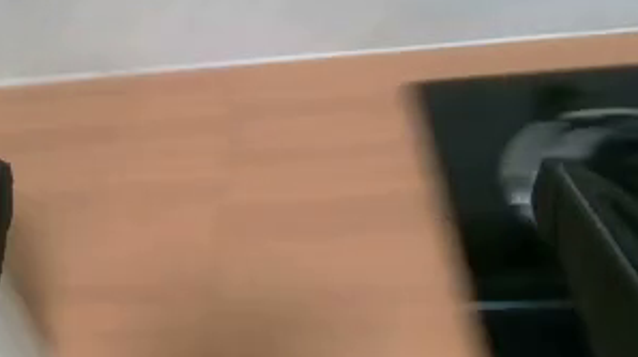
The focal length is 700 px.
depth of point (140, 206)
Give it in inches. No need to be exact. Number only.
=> 27
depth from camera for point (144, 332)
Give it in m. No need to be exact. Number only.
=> 0.56
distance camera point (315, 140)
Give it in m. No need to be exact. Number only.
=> 0.74
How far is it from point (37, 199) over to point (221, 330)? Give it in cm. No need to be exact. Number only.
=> 27
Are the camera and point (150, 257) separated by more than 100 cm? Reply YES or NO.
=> NO
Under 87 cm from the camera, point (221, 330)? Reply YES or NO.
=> YES
